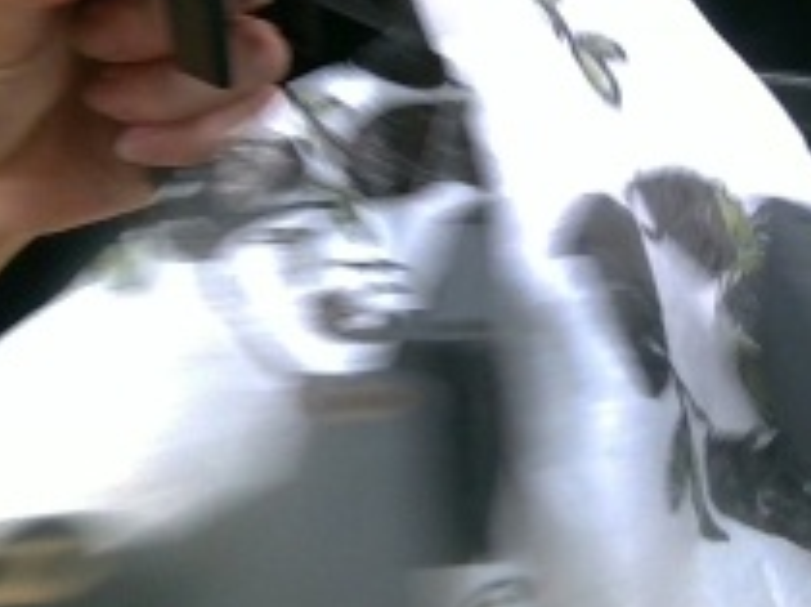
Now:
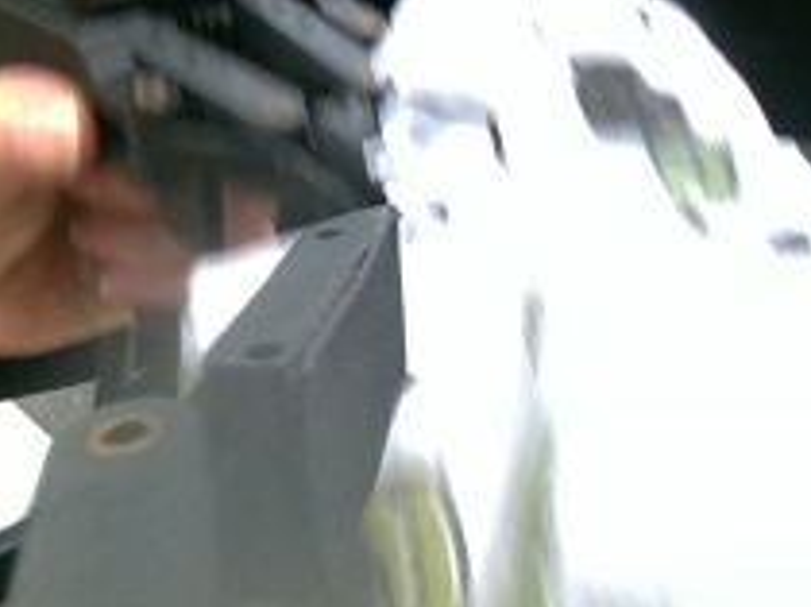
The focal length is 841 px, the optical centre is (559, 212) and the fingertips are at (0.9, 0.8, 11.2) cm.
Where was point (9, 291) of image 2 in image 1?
[31, 165]
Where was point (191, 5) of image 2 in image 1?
out of view
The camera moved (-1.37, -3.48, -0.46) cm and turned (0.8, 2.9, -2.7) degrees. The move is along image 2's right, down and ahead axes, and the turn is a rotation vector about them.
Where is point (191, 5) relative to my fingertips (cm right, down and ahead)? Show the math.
In image 1: out of view, so can't triangulate
Estimated depth ≈ 19.9 cm
Right of the camera = (x − centre x) × depth ÷ focal length = (191 − 559) × 19.9 ÷ 841 = -8.7 cm
Down from the camera = (y − centre y) × depth ÷ focal length = (5 − 212) × 19.9 ÷ 841 = -4.9 cm
From the fingertips = (right, down, depth) − fingertips = (-8.7, -4.9, 19.9) − (0.9, 0.8, 11.2) = (-9.6, -5.7, 8.7) cm
If I closed now, would that point be between the fingertips? no
